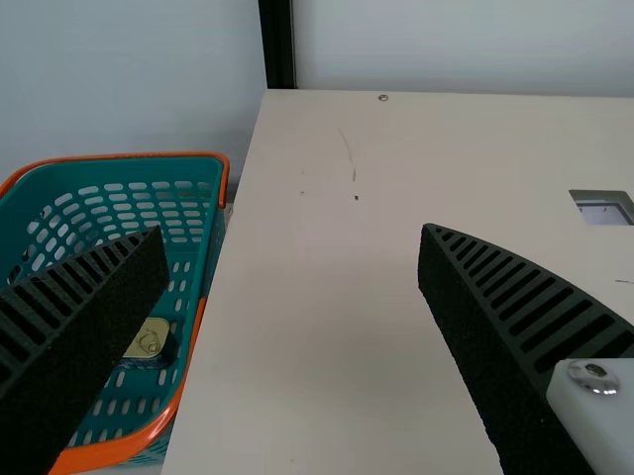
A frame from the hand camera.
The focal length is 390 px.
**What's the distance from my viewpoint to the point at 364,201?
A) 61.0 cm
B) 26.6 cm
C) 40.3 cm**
C

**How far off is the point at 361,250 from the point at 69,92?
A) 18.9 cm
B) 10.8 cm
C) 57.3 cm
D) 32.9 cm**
C

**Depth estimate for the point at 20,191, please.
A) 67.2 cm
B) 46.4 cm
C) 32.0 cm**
B

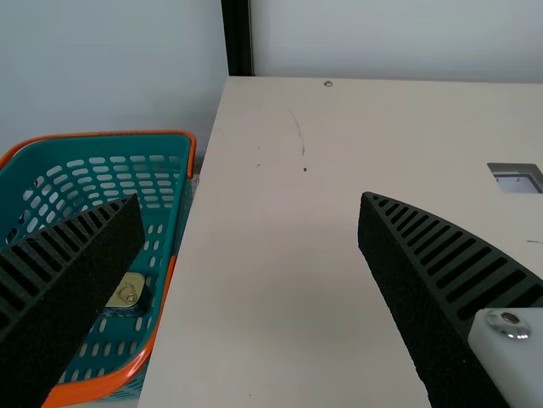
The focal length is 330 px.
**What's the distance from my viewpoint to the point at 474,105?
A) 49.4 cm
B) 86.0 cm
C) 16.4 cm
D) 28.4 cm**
A

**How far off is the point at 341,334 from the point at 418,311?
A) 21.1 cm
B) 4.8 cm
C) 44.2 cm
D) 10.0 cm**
A

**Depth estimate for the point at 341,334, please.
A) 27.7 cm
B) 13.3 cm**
A

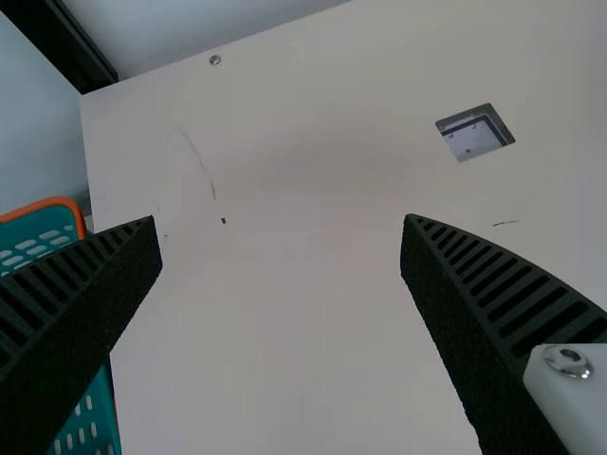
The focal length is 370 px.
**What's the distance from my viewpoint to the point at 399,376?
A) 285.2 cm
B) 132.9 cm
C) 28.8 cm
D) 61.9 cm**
C

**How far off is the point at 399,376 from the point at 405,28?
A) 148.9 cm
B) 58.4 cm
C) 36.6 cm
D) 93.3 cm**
C

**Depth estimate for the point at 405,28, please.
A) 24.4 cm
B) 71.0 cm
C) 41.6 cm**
C

